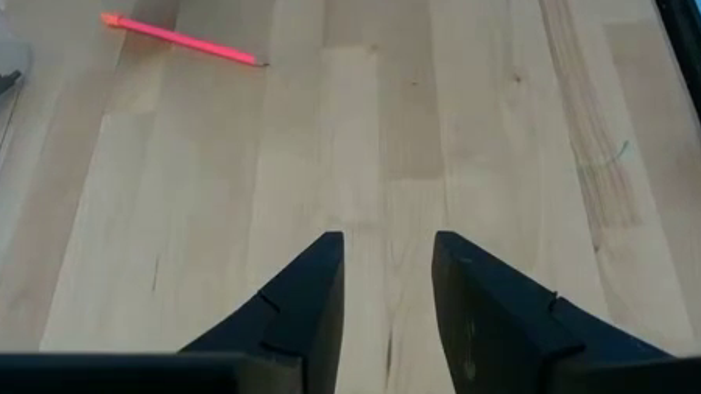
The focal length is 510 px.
Given 70cm, is the point at (108, 38) nearer the camera than that? Answer: Yes.
Does the camera see the point at (352, 30) at a greater distance than the point at (539, 173)? Answer: Yes.
How far is the point at (94, 204) from me, looking through this camera? Answer: 38.9cm.
I'd like the distance from the camera to the point at (184, 242). Answer: 36.9cm.
Tell me the distance from the camera to the point at (574, 92). Answer: 39.5cm.
What distance is the point at (195, 67) from the camera at? Answer: 44.1cm.
